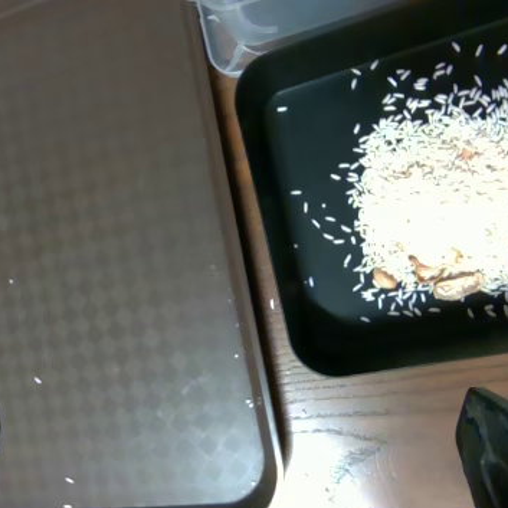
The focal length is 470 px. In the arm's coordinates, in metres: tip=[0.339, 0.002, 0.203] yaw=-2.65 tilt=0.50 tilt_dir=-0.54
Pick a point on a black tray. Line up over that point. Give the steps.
Black tray: pixel (298, 308)
Going straight down, the gripper lands at: (312, 310)
Error right in the picture ≈ -0.008 m
Error up in the picture ≈ 0.001 m
Picture right, in the arm's axes = (cos(yaw), sin(yaw)) = (cos(-2.65), sin(-2.65)) = (-0.882, -0.472)
Picture up, in the arm's axes = (-sin(yaw), cos(yaw)) = (0.472, -0.882)
Move = error right · picture right + error up · picture up = -0.008 · (-0.882, -0.472) + 0.001 · (0.472, -0.882) = (0.008, 0.003) m
New position = tip + move = (0.339, 0.002) + (0.008, 0.003) = (0.347, 0.005) m
Distance to move = √(0.008² + 0.003²) = 0.009 m
Lined up before the move (within 0.02 m)? 0.009 < 0.02, so yes
